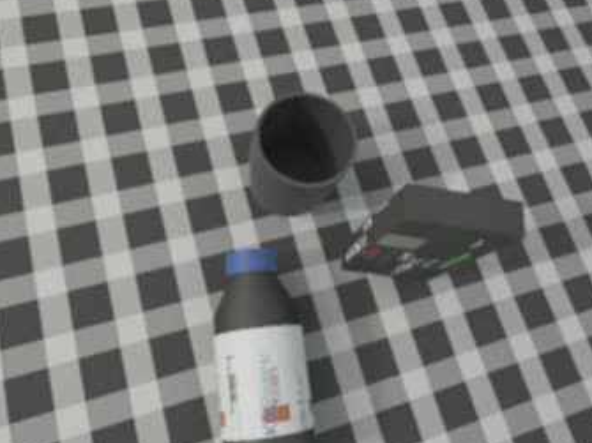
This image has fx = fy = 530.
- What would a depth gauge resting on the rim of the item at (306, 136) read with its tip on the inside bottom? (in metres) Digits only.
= 0.067
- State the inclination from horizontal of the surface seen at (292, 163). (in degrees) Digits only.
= 0
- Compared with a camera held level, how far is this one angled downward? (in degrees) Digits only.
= 71
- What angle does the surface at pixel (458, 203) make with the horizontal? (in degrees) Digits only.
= 0
